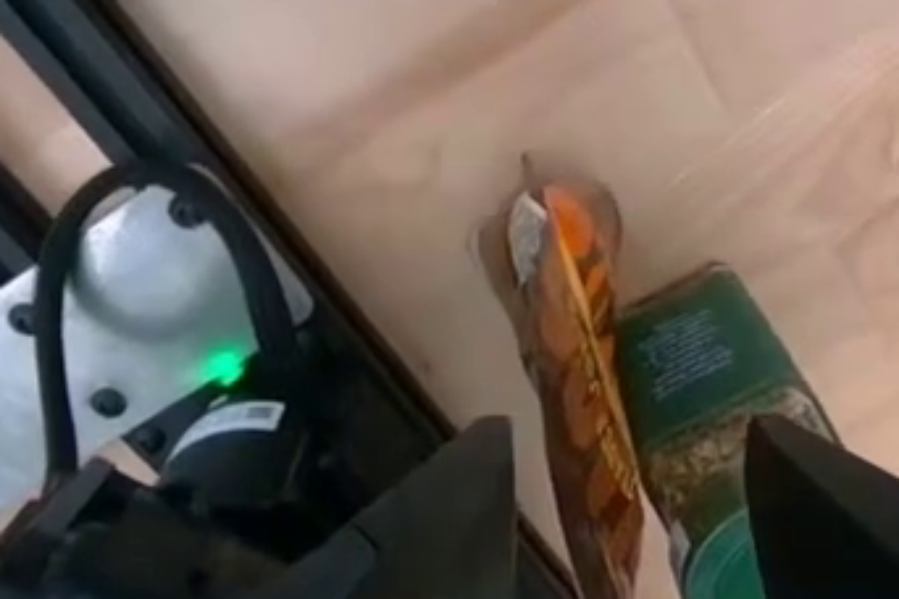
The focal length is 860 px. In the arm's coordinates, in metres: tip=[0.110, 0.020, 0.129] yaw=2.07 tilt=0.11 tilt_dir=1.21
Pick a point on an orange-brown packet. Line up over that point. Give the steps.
Orange-brown packet: at (579, 403)
Where the gripper would land: (582, 306)
Offset right in the picture ≈ -0.001 m
Offset up in the picture ≈ -0.017 m
Picture right, in the arm's axes = (cos(yaw), sin(yaw)) = (cos(2.07), sin(2.07)) = (-0.479, 0.878)
Picture up, in the arm's axes = (-sin(yaw), cos(yaw)) = (-0.878, -0.479)
Move = offset right * picture right + offset up * picture up = -0.001 * (-0.479, 0.878) + (-0.017) * (-0.878, -0.479) = (0.015, 0.007) m
Target = tip + move = (0.110, 0.020) + (0.015, 0.007) = (0.125, 0.027) m
Distance to move = sqrt(0.015^2 + 0.007^2) = 0.017 m
Lined up before the move (within 0.02 m)? 0.017 < 0.02, so yes
